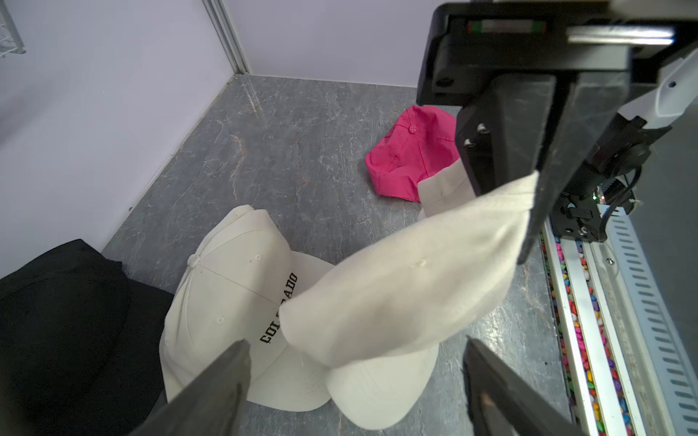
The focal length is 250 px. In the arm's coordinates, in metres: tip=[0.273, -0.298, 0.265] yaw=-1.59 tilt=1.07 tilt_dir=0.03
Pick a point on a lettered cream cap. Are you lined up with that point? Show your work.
Lettered cream cap: pixel (227, 298)
Where the gripper would land if lowered vertically: (369, 379)
Error right in the picture ≈ -0.142 m
Error up in the picture ≈ 0.064 m
Picture right, in the arm's axes = (cos(yaw), sin(yaw)) = (cos(-1.59), sin(-1.59)) = (-0.019, -1.000)
Picture up, in the arm's axes = (-sin(yaw), cos(yaw)) = (1.000, -0.019)
Move = error right × picture right + error up × picture up = -0.142 × (-0.019, -1.000) + 0.064 × (1.000, -0.019) = (0.067, 0.141) m
Target = tip + move = (0.273, -0.298) + (0.067, 0.141) = (0.340, -0.157) m
Distance to move = √(0.067² + 0.141²) = 0.156 m
Lined up (within 0.02 m)? 0.156 ≥ 0.02, so no
